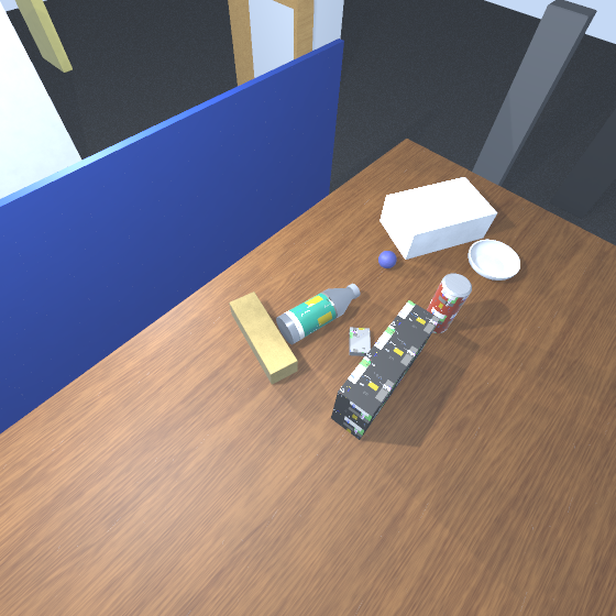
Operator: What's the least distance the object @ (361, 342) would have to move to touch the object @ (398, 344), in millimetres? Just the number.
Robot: 12
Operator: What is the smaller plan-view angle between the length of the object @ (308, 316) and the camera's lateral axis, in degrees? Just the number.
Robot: 35
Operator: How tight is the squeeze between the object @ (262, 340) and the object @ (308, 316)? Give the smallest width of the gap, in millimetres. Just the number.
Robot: 11
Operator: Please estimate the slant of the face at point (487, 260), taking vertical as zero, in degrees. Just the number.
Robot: 89
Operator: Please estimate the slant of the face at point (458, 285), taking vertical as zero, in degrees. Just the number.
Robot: 90
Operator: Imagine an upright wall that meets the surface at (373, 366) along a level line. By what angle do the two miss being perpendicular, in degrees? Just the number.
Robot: 0
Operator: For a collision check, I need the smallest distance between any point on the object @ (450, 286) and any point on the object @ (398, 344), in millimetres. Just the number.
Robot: 53
